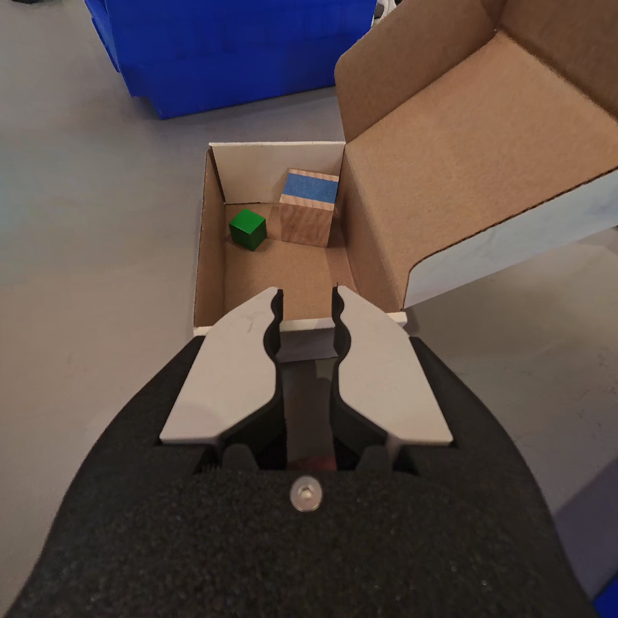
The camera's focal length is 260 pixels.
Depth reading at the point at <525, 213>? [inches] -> around 3.7 inches
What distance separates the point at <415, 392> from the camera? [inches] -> around 2.9 inches
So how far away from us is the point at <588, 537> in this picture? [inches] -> around 5.4 inches
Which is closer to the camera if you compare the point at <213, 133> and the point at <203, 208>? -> the point at <203, 208>
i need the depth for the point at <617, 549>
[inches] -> around 5.3 inches
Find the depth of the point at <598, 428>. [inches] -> around 6.4 inches
